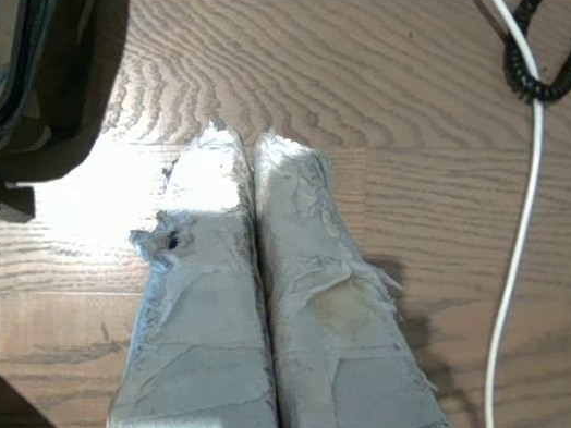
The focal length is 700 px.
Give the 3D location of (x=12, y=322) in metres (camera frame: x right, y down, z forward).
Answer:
(-0.245, 0.098, 0.606)

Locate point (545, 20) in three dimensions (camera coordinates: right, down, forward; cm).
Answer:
(23.0, -17.4, 66.2)

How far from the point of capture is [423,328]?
64.8 cm

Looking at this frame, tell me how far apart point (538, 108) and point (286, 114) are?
221 mm

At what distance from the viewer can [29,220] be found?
610mm

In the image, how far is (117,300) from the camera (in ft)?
2.028

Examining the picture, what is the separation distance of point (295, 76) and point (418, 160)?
13.3 cm

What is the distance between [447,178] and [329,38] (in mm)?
164

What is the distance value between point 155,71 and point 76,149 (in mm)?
101

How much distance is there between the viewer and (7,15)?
446 millimetres

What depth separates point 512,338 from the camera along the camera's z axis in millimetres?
657

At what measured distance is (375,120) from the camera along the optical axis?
2.126 feet

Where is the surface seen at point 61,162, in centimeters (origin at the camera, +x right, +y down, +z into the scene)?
(-20.2, -4.6, 61.5)

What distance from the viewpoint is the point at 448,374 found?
2.136 ft

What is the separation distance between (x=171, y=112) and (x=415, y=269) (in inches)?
10.21

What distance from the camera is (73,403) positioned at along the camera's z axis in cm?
61.2

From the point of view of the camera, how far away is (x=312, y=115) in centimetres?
64.2

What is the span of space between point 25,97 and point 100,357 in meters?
0.262
